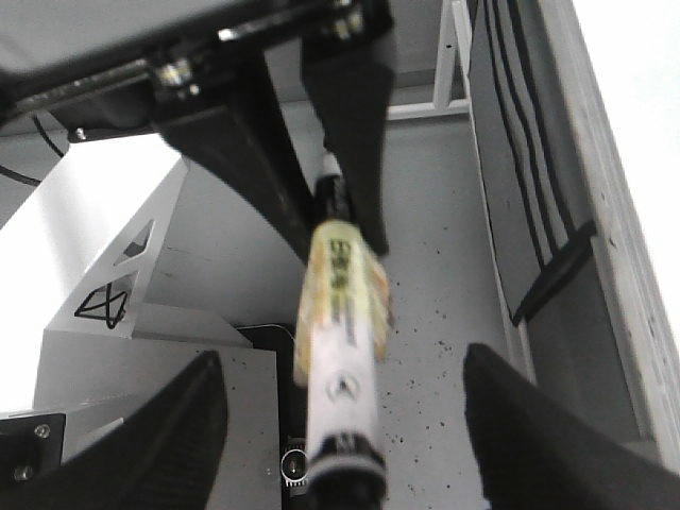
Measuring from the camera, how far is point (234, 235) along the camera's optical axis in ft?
4.054

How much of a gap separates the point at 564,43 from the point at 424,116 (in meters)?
0.942

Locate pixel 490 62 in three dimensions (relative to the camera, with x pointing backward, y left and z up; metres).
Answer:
(-0.608, -0.170, 0.211)

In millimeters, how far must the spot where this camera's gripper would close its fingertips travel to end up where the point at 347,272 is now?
28

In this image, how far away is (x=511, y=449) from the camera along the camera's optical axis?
8.6 centimetres

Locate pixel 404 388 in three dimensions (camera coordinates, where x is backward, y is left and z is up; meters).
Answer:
(-1.054, -0.121, -0.292)

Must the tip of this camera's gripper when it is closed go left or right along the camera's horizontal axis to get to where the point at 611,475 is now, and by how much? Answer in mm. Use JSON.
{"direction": "right", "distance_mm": 33}

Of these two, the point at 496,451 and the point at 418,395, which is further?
the point at 418,395

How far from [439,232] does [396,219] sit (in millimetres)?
102

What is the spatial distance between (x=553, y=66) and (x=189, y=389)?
0.310 meters

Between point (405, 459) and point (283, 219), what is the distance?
0.961m

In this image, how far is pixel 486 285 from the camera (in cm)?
111.4

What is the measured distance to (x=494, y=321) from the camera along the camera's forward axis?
1.081 metres

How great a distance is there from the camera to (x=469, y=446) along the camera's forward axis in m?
0.997

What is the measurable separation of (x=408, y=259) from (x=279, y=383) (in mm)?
418

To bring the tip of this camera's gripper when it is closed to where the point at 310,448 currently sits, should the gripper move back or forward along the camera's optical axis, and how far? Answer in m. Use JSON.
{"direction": "back", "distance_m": 0.020}

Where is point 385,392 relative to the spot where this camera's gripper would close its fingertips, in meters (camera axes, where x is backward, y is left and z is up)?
(-0.938, -0.082, -0.269)

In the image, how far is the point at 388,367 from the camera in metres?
1.075

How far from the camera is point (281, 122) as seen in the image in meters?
0.160

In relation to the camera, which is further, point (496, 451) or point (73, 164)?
point (73, 164)

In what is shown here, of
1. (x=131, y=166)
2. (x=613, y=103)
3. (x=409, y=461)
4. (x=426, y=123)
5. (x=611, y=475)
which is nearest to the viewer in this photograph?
(x=611, y=475)

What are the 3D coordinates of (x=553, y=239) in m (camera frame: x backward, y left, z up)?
(-0.455, -0.182, 0.004)

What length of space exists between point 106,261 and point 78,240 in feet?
0.096

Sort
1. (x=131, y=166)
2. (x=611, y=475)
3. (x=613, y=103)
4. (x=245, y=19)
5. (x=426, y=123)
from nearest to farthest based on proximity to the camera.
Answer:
1. (x=611, y=475)
2. (x=245, y=19)
3. (x=613, y=103)
4. (x=131, y=166)
5. (x=426, y=123)

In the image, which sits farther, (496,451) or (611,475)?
(496,451)

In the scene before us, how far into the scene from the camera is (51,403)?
453 millimetres

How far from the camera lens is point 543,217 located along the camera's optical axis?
473 mm
